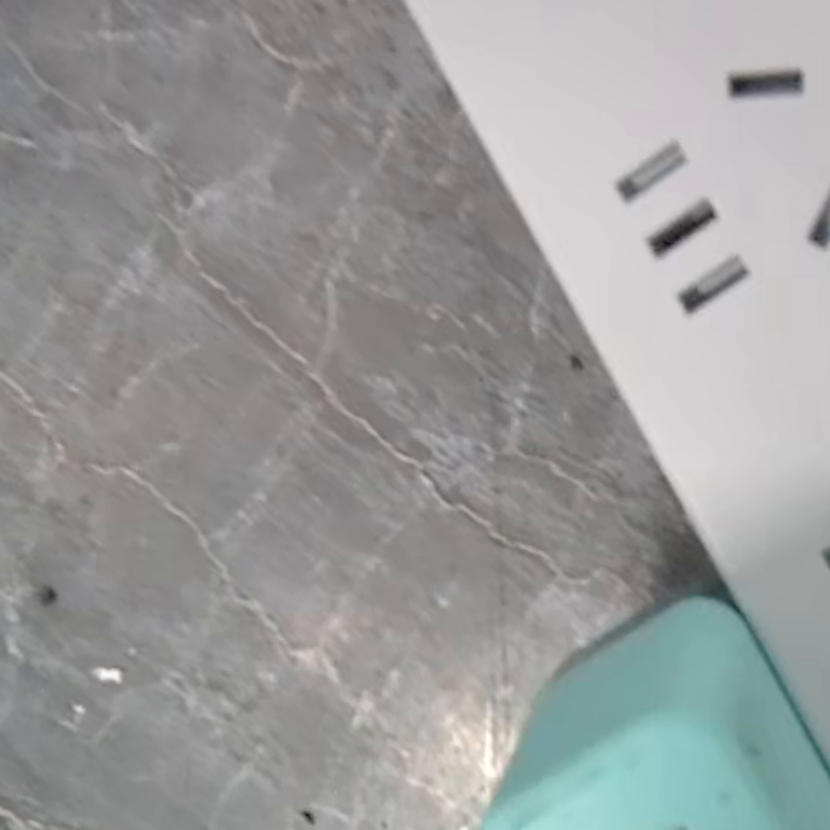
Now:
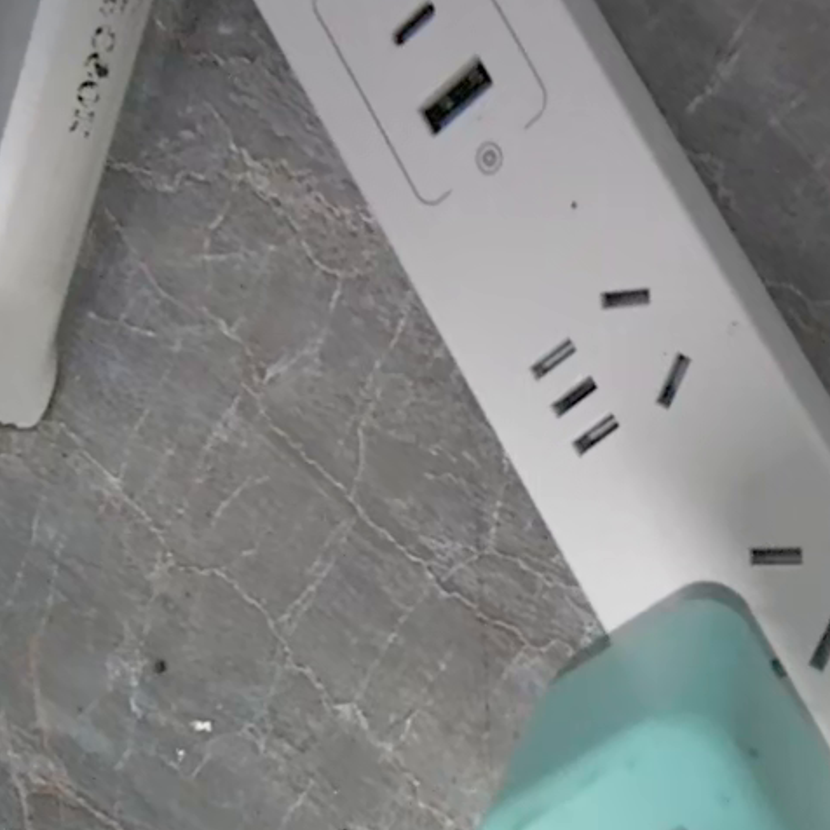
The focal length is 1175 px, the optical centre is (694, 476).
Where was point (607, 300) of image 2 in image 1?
[736, 87]
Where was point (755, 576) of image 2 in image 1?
out of view
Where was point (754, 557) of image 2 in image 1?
out of view
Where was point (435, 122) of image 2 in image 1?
out of view
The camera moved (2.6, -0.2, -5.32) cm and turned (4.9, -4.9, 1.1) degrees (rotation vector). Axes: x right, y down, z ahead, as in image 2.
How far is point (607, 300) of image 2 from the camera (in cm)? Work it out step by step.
Match in image 1: (736, 87)
Lens distortion: small, but non-square pixels can throw off triangulation
Estimated depth ≈ 17.3 cm
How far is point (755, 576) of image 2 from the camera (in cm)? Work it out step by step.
Match in image 1: out of view, so can't triangulate
Estimated depth ≈ 16.5 cm
